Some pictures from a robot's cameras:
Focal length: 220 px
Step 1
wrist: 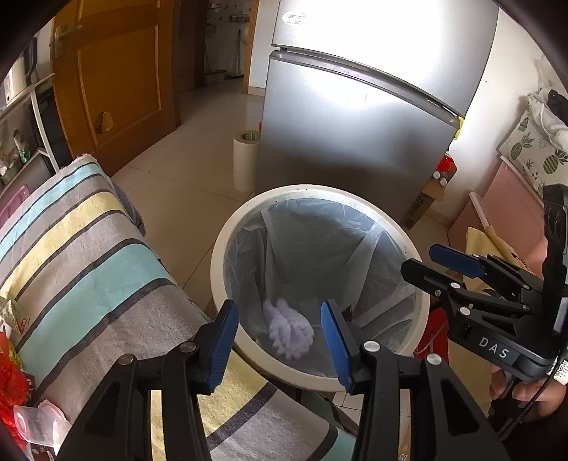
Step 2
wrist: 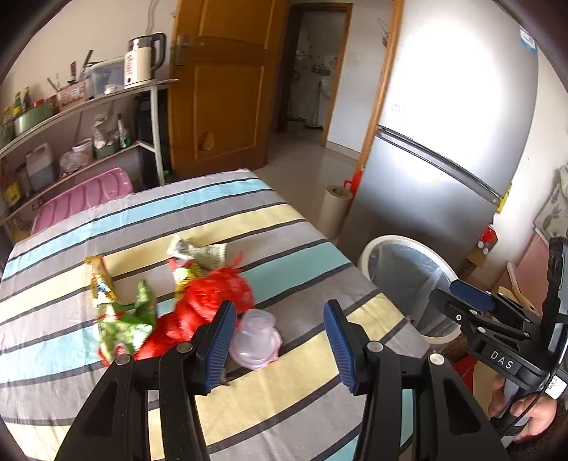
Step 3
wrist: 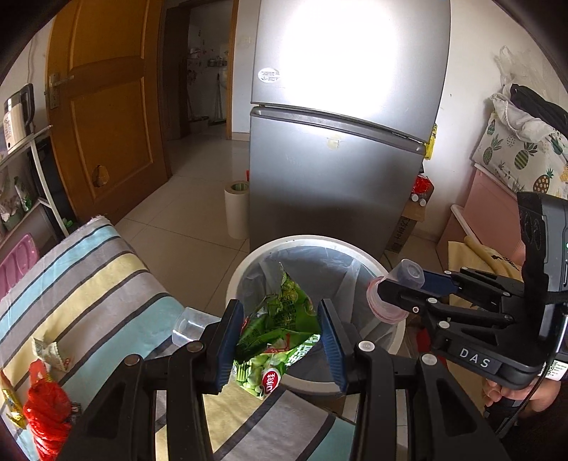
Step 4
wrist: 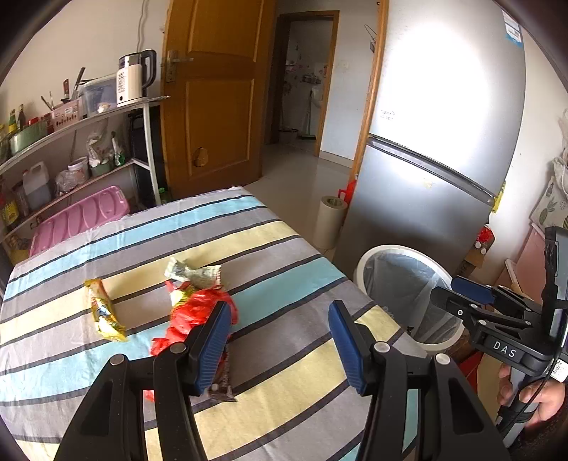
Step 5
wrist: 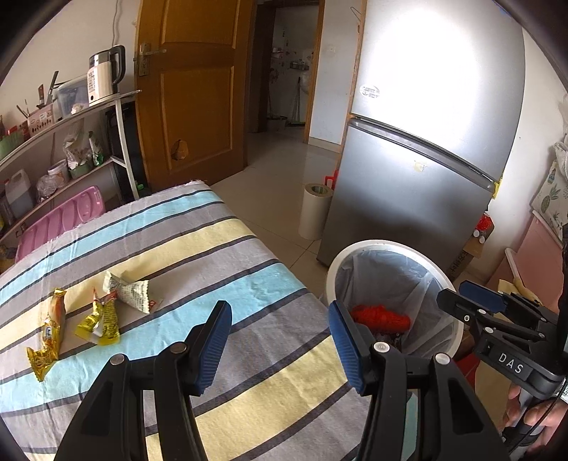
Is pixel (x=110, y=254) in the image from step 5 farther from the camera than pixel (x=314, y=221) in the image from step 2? no
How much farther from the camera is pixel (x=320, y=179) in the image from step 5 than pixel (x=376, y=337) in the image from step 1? 138.0 cm
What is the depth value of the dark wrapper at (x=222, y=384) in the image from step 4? around 15.7 cm
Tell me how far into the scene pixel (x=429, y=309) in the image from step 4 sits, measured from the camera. around 38.5 cm
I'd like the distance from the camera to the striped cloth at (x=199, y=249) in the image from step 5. around 25.5 cm
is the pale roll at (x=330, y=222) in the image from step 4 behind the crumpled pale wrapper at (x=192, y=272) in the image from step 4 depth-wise yes
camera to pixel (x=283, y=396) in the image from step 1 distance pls around 11.0 cm
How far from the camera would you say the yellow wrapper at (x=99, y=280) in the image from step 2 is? around 17.7 cm
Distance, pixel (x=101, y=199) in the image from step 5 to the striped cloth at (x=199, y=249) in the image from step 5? around 77.8 cm
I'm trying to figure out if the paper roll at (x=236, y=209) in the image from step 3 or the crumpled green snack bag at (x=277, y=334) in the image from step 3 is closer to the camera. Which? the crumpled green snack bag
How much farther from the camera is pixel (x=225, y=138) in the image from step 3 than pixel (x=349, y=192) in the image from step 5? 160.5 cm
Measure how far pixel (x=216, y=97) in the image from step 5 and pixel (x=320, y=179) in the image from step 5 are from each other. around 97.9 cm
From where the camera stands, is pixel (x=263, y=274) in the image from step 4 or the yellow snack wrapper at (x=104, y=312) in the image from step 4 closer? the yellow snack wrapper at (x=104, y=312) in the image from step 4
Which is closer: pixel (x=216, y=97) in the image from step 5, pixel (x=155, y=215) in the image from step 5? pixel (x=155, y=215) in the image from step 5
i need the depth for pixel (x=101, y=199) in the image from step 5 around 65.4 cm
